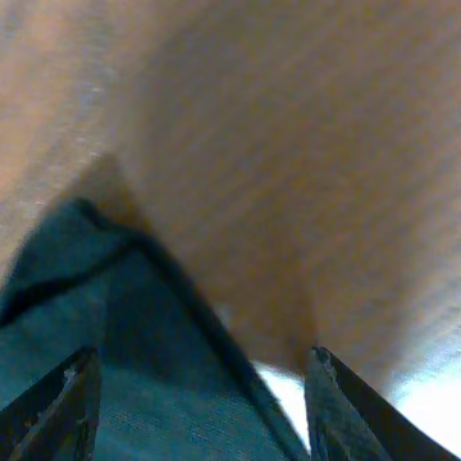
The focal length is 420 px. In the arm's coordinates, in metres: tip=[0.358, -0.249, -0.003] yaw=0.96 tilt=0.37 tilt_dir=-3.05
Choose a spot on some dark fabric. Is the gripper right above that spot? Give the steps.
Dark fabric: at (97, 293)
Where the gripper would land: (208, 370)
Gap right in the image ≈ -0.029 m
Gap up in the image ≈ 0.017 m
Image right, in the arm's axes = (cos(yaw), sin(yaw)) = (cos(0.96), sin(0.96)) = (0.574, 0.819)
Image up, in the arm's axes = (-sin(yaw), cos(yaw)) = (-0.819, 0.574)
Move = gap right · image right + gap up · image up = -0.029 · (0.574, 0.819) + 0.017 · (-0.819, 0.574) = (-0.031, -0.014) m
Goal = tip + move = (0.358, -0.249) + (-0.031, -0.014) = (0.327, -0.263) m
Length of the move = √((-0.031)² + (-0.014)²) = 0.034 m
Lined up (within 0.02 m)? 0.034 ≥ 0.02, so no
